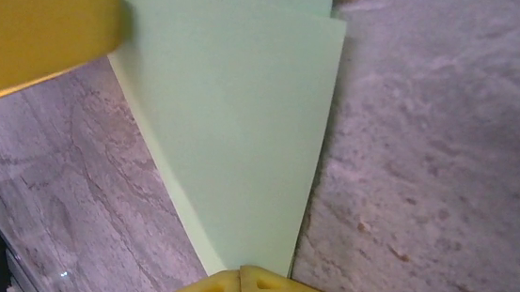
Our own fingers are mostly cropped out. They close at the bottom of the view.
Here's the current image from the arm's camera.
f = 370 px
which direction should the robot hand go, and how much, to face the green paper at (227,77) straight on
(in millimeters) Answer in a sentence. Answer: Jog 3 millimetres left and 51 millimetres up.
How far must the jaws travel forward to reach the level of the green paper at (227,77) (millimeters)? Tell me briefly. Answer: The green paper at (227,77): 11 millimetres.
